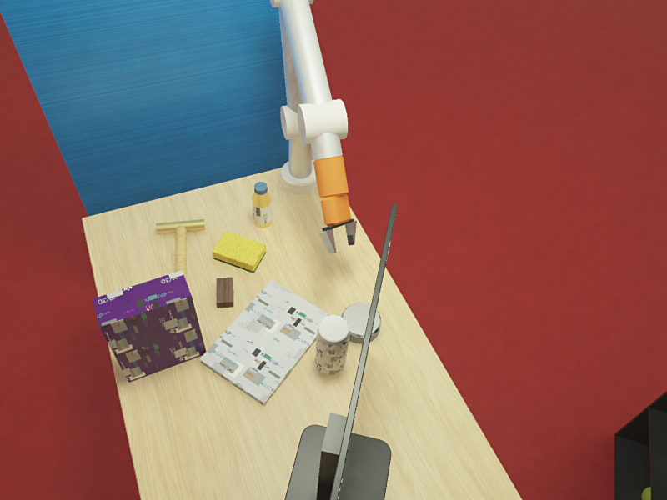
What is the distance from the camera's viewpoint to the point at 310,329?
1190 millimetres

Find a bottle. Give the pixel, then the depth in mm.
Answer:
[262,206], 1311 mm

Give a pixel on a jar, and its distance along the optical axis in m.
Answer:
(332,344), 1.047 m

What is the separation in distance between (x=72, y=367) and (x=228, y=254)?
3.111 ft

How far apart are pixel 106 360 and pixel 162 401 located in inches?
36.41

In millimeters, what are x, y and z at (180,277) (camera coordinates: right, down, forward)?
(-272, 50, 1015)

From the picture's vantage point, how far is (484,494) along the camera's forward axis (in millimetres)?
1018

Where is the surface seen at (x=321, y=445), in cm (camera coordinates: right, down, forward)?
(-2.2, 35.9, 104.7)

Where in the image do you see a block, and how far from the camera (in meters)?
(224, 292), 1.228 meters

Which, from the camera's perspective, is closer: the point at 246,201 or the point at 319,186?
the point at 319,186

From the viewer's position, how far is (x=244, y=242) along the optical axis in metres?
1.305

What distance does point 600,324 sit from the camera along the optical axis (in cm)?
209.7

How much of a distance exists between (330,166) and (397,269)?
1165 mm

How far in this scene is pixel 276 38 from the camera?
4.734 ft

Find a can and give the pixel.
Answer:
(358, 322)

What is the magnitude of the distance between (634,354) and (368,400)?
1.354 meters

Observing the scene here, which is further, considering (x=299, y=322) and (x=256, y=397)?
(x=299, y=322)

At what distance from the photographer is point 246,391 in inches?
43.59

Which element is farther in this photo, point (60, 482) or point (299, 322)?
point (60, 482)

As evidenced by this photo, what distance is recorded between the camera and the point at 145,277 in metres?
1.267

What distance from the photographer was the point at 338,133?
1.094m
